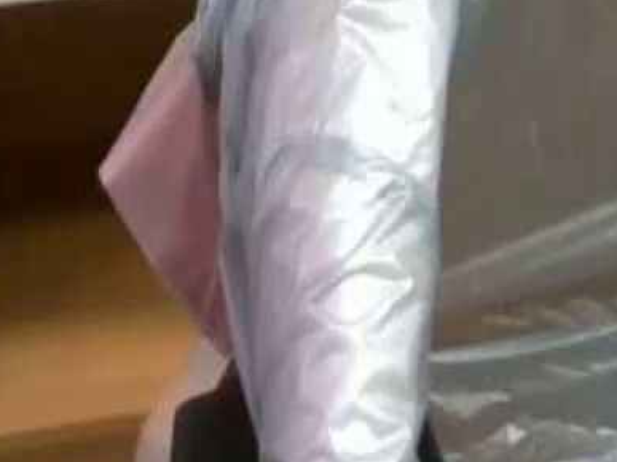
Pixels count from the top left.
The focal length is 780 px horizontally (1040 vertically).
[request] What's the camera-distance offset of the spot at (58, 94) beyond the spot at (171, 325), in cm? A rough figure will do.
[reply] 15cm
[request] What's farther from the viewpoint: the spot at (10, 209) or the spot at (39, 324)?
[reply] the spot at (10, 209)
[request] Please tell me the depth of the spot at (69, 357) as seen from the camera. [cm] A rough figure will do.
[reply] 52cm
[request] What's the distance between the spot at (69, 357) and the spot at (58, 94), in cm? A rough figure will do.
[reply] 25cm
[request] Tell me the distance between the camera and the spot at (128, 338). [cm] A rough figure will do.
[reply] 54cm
